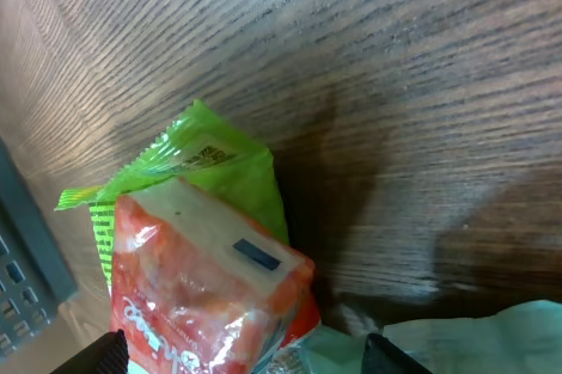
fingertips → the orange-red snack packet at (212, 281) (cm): 2.1
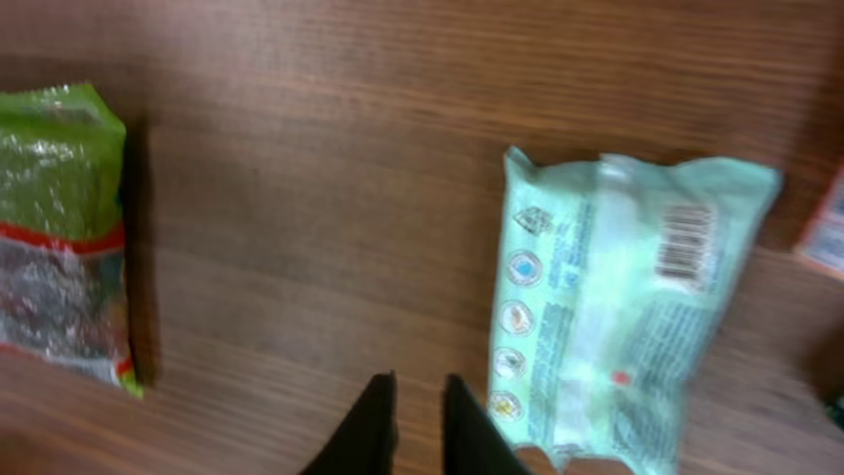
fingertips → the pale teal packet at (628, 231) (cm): 9.1
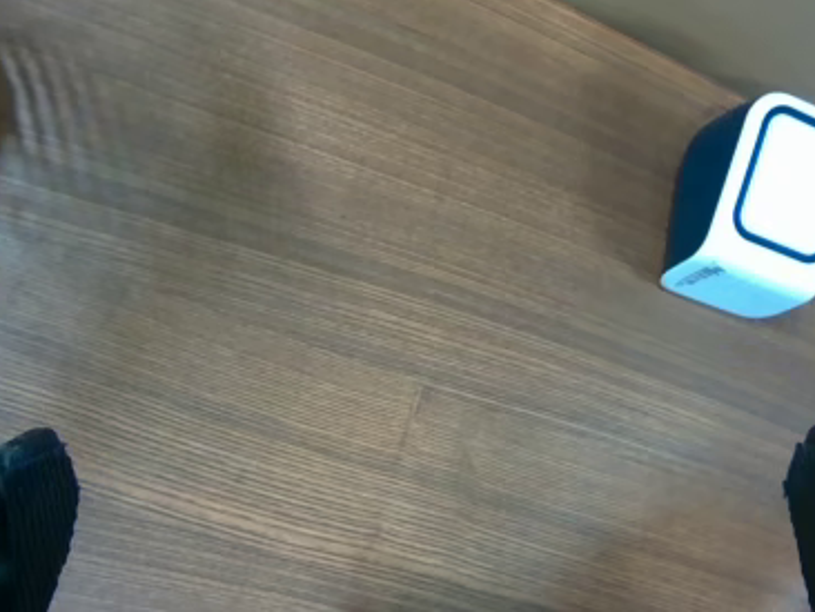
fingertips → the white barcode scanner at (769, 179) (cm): 38.9
